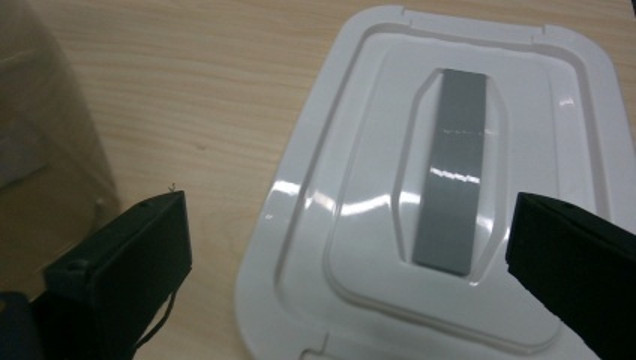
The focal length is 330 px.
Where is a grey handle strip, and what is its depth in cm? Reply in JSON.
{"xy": [443, 251], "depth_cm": 14.5}
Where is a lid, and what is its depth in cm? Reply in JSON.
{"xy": [458, 116], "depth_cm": 18.3}
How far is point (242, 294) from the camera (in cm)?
14.1
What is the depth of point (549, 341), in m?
0.133
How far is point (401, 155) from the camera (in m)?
0.172
